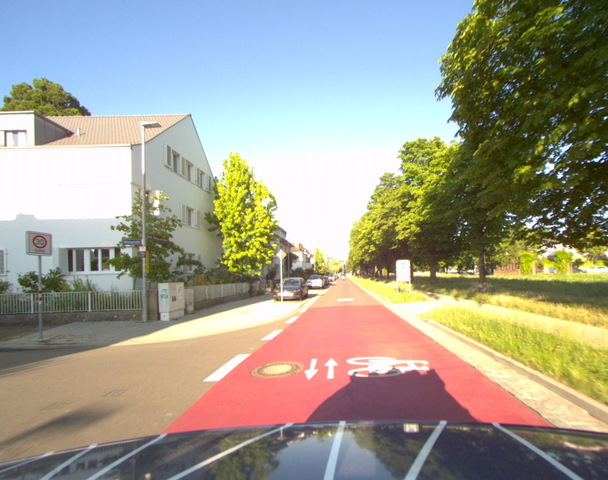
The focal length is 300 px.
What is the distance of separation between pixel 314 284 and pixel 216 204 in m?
15.3

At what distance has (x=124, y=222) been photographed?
1292 centimetres

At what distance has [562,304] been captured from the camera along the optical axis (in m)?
9.91

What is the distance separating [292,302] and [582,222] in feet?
48.1

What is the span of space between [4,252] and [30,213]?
6.94 ft

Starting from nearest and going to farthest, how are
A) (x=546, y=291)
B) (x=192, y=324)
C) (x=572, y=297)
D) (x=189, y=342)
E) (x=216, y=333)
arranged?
(x=189, y=342)
(x=216, y=333)
(x=192, y=324)
(x=572, y=297)
(x=546, y=291)

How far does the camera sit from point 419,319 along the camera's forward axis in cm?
987

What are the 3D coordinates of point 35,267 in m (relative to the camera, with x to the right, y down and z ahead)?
(-11.92, 1.39, 15.16)

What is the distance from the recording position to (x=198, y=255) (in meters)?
20.7

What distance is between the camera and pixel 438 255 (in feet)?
91.2

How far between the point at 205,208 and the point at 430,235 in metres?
17.7

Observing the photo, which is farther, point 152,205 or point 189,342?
point 152,205

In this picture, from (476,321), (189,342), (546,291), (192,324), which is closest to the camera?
(476,321)

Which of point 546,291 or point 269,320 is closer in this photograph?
point 269,320

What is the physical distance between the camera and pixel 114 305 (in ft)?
38.2

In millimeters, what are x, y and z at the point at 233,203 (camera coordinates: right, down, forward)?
(-4648, -2356, 21770)

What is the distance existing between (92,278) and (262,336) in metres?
10.2

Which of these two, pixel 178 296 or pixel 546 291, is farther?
pixel 546 291

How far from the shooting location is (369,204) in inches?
1942

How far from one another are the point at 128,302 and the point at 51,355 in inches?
186

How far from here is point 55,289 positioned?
1238 cm

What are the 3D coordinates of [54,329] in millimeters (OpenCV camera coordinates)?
(-8440, 3163, 11207)

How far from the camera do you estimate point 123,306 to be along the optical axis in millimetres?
11766
